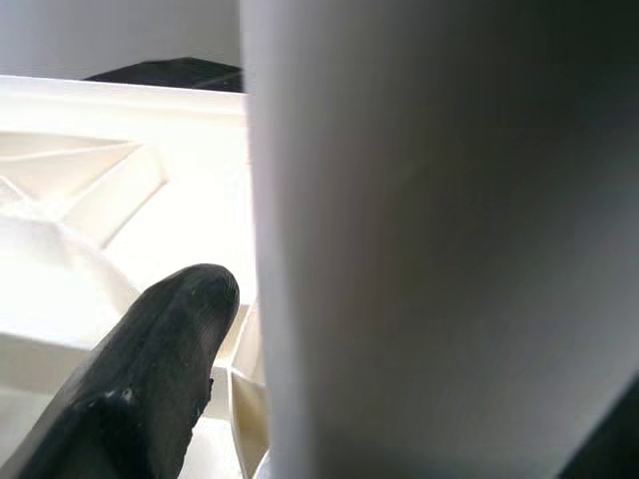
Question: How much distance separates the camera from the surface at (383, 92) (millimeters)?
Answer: 78

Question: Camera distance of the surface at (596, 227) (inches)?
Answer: 2.3

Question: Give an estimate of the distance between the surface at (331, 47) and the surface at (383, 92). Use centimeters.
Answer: 3.0

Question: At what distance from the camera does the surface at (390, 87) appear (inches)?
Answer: 3.0

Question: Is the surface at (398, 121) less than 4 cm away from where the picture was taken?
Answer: Nope

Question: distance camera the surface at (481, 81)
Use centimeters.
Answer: 6.1

